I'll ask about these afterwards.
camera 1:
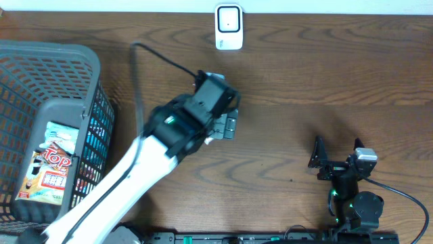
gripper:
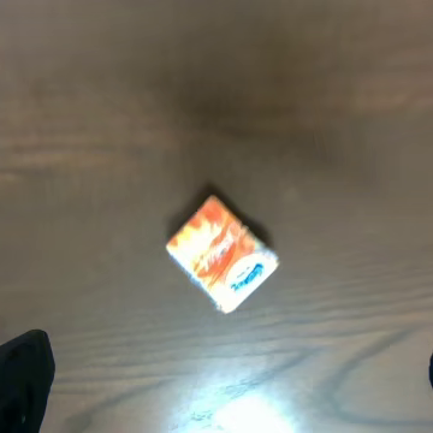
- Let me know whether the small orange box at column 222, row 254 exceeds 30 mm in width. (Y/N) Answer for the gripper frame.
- Y.
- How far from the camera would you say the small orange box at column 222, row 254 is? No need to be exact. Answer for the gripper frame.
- 289 mm.
